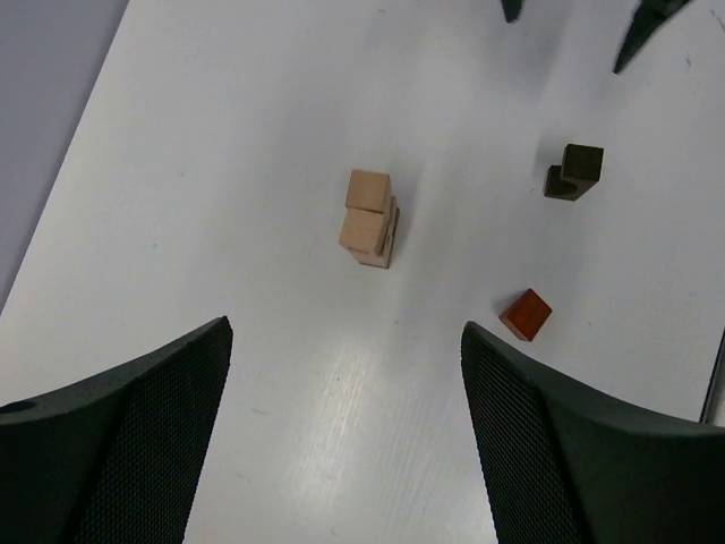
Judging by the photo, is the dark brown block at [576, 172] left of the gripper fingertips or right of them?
Right.
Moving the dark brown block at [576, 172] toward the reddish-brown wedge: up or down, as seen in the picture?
Down.
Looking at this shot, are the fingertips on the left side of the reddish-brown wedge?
Yes.
